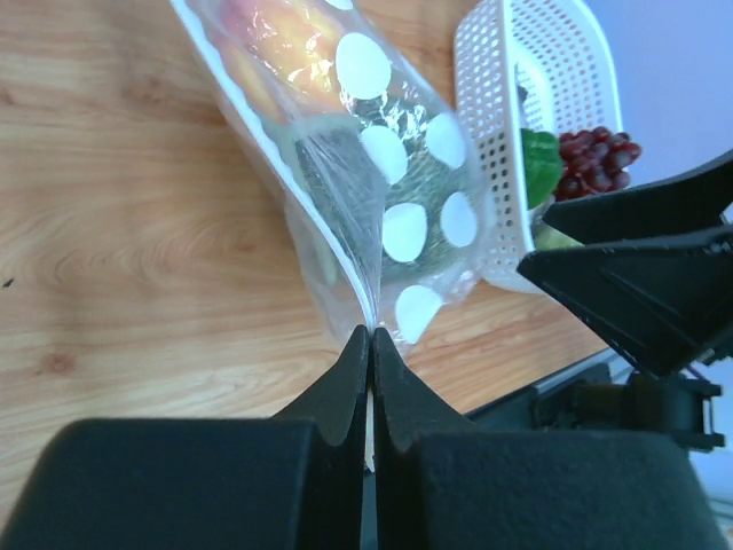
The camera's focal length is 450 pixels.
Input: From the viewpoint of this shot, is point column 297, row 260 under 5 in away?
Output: nope
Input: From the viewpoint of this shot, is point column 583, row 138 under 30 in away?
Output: yep
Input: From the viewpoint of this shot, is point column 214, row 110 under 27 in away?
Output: yep
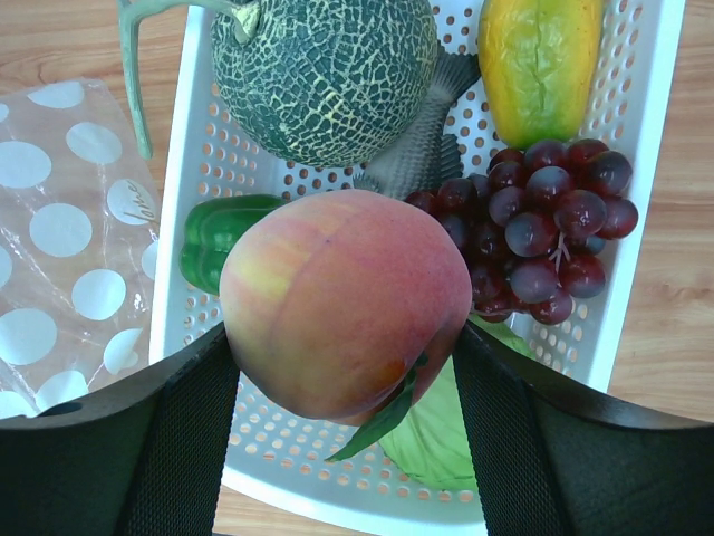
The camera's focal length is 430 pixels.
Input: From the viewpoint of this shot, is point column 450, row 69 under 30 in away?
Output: yep
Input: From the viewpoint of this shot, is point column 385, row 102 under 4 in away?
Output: nope
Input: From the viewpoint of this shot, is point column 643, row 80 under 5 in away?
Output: nope
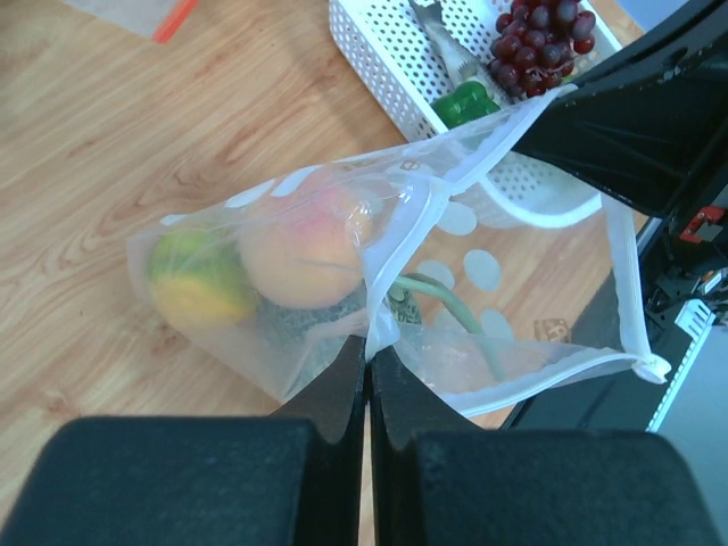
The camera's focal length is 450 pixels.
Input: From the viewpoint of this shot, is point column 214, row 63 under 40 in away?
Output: yep
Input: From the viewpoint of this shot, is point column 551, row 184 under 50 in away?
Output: yep
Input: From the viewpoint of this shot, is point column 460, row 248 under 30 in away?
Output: yep
